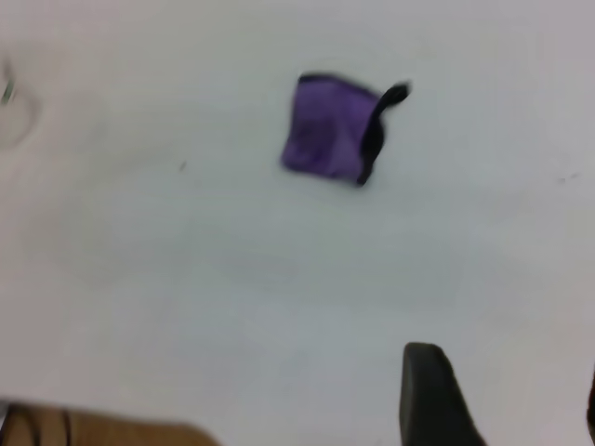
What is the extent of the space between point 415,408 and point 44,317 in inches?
19.23

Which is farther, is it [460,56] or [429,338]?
[460,56]

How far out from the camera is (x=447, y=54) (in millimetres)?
570

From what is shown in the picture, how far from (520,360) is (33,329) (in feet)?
1.377

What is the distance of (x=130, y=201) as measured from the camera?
0.565 metres

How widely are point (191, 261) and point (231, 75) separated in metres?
0.200

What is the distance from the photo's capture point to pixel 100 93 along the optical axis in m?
0.585

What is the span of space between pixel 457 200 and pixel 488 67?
5.72 inches

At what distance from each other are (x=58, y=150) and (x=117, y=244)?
0.391 ft

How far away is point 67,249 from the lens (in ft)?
1.789

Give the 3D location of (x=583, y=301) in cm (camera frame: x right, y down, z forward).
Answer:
(24.6, 6.3, 48.4)

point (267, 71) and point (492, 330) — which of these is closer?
point (492, 330)

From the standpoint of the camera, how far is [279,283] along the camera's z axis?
514 millimetres

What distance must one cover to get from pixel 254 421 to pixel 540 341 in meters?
0.245

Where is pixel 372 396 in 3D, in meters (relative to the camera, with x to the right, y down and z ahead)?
(0.065, 0.137, 0.462)

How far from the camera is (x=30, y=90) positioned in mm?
586

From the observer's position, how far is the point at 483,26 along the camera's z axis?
581 millimetres

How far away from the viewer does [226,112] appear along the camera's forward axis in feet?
1.897

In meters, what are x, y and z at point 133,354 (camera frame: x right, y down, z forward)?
(-0.138, 0.110, 0.492)

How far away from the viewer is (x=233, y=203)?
1.821ft
